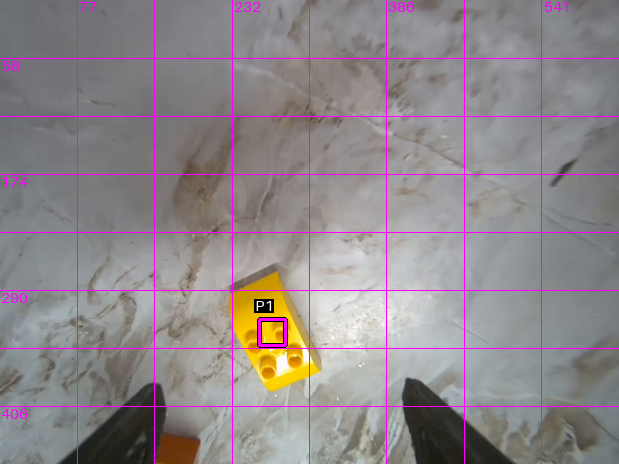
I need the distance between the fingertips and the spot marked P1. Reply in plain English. Around 1.9 inches, I'd say.
